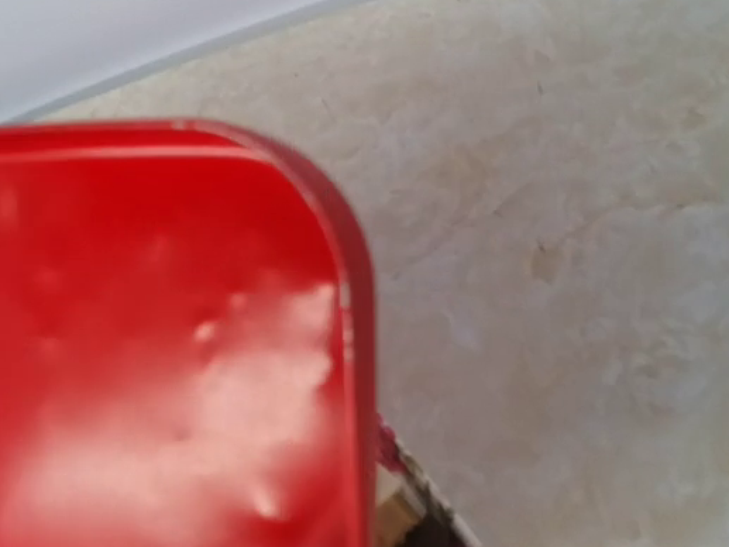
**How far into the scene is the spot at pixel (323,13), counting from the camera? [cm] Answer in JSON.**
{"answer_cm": 51.0}

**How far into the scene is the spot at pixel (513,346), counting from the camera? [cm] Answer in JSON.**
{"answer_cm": 33.4}

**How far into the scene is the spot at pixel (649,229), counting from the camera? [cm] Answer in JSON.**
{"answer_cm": 33.6}

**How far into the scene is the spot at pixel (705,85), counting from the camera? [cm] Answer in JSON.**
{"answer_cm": 36.1}

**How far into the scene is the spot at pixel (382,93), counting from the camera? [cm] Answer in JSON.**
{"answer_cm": 44.3}

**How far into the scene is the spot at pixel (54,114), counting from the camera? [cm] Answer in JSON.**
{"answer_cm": 58.0}

